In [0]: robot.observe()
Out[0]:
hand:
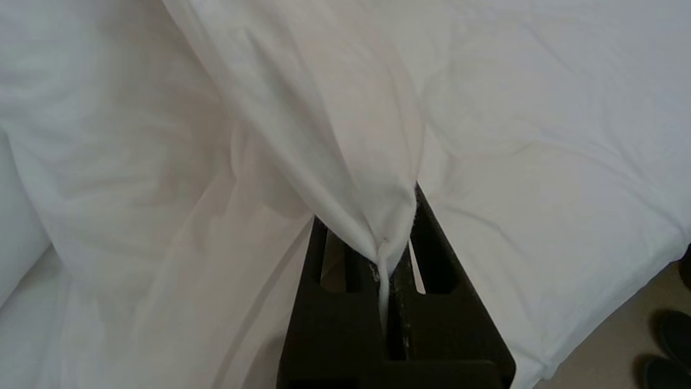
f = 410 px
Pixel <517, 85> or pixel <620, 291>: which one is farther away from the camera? pixel <517, 85>
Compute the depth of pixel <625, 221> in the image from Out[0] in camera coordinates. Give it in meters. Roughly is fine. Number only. 0.40
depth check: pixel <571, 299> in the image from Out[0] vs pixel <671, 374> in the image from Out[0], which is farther pixel <671, 374> in the image from Out[0]
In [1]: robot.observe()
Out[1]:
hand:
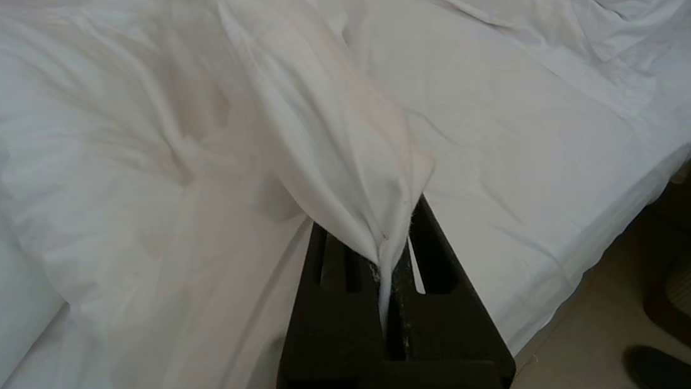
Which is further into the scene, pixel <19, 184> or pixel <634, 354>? pixel <634, 354>
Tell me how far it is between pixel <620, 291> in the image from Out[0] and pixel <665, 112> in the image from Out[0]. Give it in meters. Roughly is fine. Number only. 0.23
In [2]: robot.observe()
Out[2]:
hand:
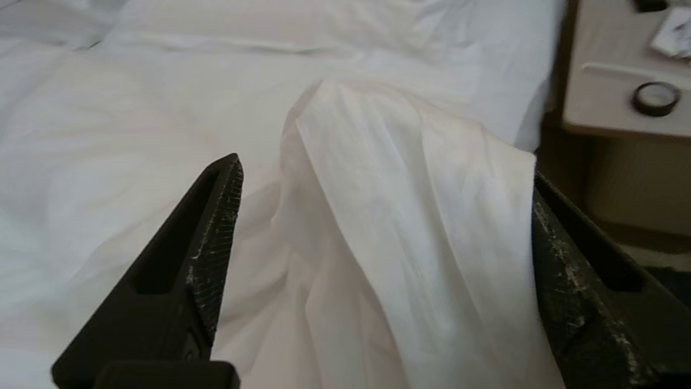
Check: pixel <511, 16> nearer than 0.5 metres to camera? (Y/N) N
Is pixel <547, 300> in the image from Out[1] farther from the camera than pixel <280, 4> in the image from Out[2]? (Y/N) N
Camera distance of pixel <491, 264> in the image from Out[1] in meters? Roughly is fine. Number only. 0.50
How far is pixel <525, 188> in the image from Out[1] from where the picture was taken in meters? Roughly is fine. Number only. 0.57
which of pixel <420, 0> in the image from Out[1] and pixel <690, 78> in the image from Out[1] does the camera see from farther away pixel <420, 0> in the image from Out[1]
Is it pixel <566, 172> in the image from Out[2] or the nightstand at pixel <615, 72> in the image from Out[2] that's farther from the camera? pixel <566, 172> in the image from Out[2]
